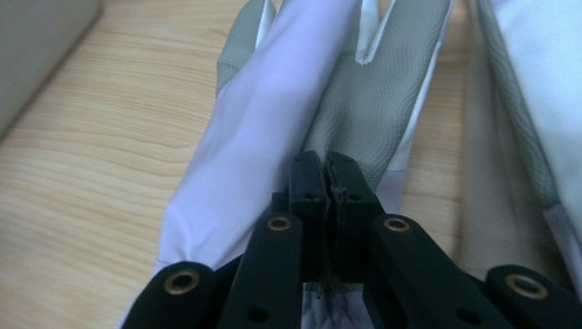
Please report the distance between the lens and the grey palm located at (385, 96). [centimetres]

10.8 centimetres

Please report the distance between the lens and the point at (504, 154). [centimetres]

11.2 centimetres

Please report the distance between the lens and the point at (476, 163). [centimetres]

13.0 centimetres

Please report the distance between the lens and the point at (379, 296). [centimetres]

6.6 centimetres

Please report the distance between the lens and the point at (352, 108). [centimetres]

11.2 centimetres

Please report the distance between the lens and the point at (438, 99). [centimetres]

14.9 centimetres

